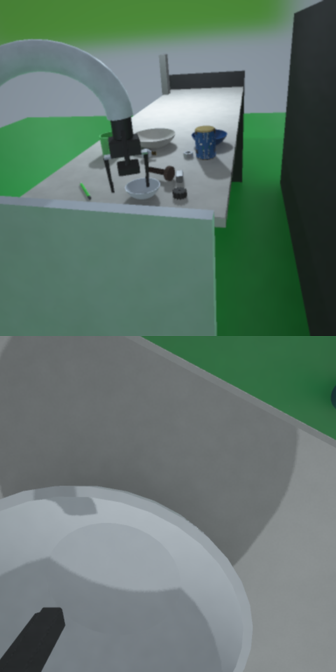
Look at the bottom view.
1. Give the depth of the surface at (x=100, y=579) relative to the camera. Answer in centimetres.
13.7
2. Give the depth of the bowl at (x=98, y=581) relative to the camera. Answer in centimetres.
13.8
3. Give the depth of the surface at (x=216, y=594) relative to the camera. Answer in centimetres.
12.0
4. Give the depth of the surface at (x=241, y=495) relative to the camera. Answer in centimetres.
12.3
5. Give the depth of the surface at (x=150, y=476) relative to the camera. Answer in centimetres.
12.4
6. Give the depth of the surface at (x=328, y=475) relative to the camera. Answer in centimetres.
11.7
